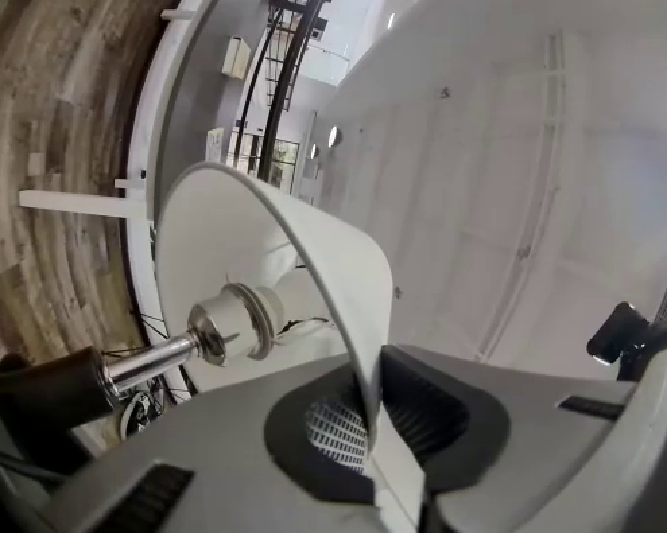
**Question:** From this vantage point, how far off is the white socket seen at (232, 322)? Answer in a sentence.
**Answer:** Its depth is about 0.4 feet.

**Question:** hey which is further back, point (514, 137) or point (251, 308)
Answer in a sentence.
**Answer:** Point (514, 137) is the farther one.

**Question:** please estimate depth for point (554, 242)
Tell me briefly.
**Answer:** Roughly 4.0 feet from the viewpoint.

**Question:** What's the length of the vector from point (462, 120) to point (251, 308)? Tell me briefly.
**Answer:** Somewhere around 10.3 feet.

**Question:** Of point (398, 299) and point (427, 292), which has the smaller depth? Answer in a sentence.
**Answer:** Point (427, 292) is closest.

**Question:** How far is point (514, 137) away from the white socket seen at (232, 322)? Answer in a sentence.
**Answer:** I get 9.1 feet.

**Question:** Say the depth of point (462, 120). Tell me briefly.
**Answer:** Around 6.3 feet.

